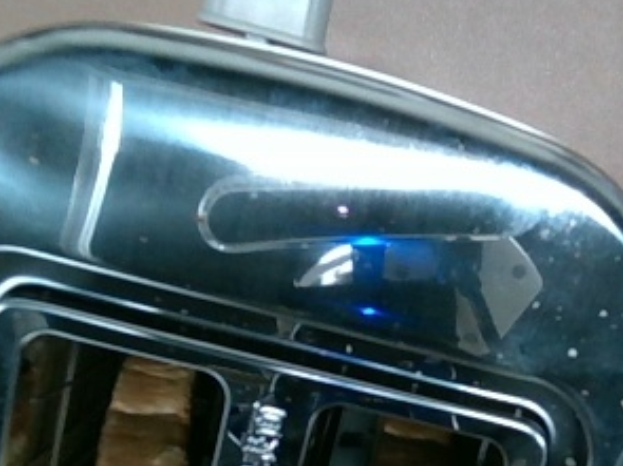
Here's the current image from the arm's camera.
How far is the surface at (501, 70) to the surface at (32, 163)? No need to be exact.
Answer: roughly 21 centimeters
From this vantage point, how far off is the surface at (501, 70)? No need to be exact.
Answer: roughly 32 centimeters
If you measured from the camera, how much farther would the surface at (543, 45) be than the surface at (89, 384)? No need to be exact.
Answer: roughly 14 centimeters
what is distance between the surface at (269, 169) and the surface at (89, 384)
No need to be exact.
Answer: roughly 6 centimeters
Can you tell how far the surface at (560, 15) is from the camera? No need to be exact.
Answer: roughly 31 centimeters
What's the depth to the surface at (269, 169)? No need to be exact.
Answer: roughly 14 centimeters
